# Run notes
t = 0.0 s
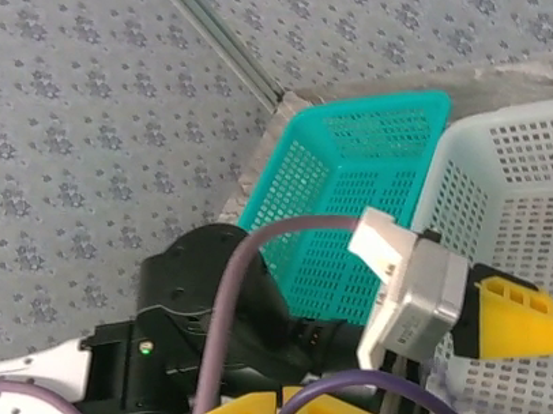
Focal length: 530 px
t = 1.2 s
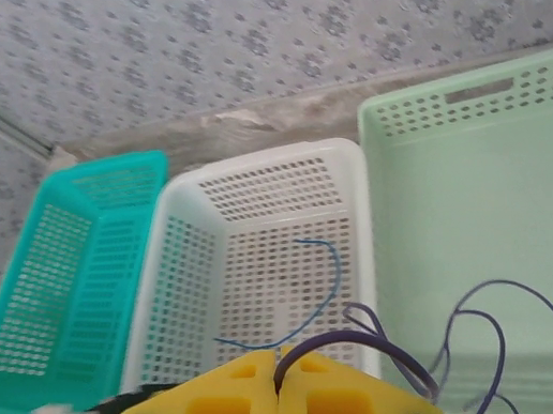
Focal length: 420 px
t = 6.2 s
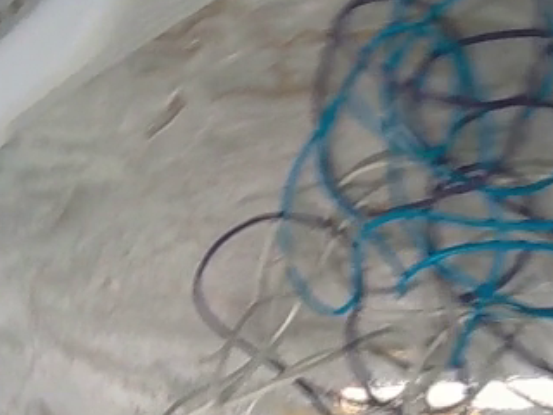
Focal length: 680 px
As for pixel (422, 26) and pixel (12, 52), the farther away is pixel (422, 26).
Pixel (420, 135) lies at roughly 192 mm from the camera.
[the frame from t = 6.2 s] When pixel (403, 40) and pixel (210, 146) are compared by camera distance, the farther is pixel (210, 146).
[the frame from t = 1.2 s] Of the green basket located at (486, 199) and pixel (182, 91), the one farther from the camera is pixel (182, 91).
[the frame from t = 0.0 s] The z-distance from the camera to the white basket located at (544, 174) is 592 mm.
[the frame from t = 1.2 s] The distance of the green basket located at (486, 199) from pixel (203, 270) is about 347 mm.
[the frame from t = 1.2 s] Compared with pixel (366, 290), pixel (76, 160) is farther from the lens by 486 mm.
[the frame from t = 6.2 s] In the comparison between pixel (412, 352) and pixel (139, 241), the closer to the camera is pixel (412, 352).
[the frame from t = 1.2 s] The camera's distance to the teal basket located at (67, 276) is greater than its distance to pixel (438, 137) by 160 mm.
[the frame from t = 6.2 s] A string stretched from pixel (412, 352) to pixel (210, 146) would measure 98 mm.
